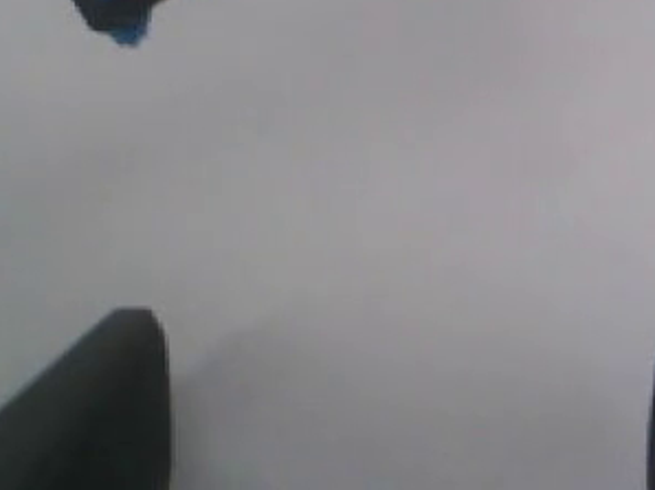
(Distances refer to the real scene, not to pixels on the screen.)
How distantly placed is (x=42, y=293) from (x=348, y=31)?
0.178 ft

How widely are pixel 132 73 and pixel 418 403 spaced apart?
0.06m

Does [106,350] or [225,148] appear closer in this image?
[106,350]

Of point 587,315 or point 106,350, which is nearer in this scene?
point 106,350

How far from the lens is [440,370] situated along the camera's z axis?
0.14 meters

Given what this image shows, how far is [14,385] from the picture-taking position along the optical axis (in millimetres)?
142

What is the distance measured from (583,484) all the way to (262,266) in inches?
2.00

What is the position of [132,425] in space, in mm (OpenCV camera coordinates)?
(-18, 17, 108)

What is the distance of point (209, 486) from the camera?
14.0 centimetres

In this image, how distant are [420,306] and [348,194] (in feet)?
0.06

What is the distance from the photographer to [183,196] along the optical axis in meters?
0.15

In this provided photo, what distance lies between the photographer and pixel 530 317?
146 mm

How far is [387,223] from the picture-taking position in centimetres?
14.8

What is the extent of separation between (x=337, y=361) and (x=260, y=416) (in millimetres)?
12

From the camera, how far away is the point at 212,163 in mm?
149

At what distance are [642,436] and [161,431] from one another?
6.4 cm

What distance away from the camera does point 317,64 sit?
153mm

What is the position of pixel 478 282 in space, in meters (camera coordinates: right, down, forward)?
(0.020, 0.005, 0.147)

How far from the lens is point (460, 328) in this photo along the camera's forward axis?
0.477 feet

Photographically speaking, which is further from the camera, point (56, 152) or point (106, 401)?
point (56, 152)

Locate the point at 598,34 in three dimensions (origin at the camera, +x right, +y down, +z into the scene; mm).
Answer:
(40, -31, 155)
